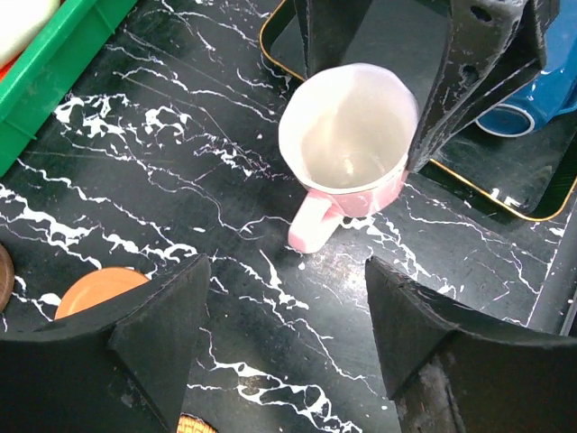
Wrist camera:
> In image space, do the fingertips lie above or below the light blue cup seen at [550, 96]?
below
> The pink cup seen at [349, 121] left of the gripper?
no
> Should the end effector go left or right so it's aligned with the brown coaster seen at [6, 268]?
left
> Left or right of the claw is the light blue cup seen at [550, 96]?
right
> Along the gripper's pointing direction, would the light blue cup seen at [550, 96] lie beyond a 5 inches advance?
yes
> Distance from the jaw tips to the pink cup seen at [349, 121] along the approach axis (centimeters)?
approx. 12.5 centimeters
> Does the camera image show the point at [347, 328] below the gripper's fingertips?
yes
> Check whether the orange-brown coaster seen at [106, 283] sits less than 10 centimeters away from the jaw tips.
no
